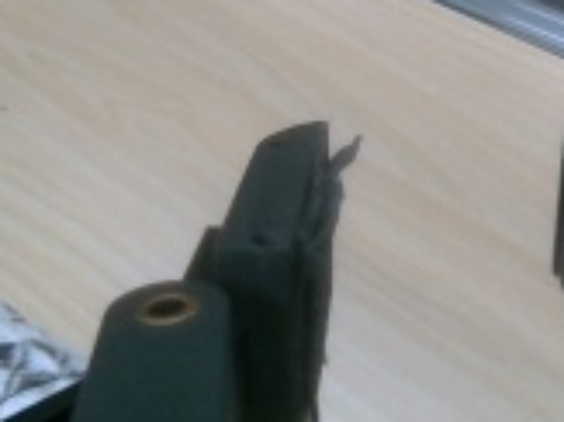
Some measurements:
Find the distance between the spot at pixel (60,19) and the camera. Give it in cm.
48.0 centimeters.
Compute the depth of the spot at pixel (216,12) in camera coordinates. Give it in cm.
46.4 centimeters.
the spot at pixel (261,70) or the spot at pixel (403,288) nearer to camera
The spot at pixel (403,288).
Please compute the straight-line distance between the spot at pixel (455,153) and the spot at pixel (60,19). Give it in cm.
26.5 centimeters.
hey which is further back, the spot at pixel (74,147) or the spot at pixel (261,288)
The spot at pixel (74,147).
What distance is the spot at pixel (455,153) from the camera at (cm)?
37.9 centimeters.
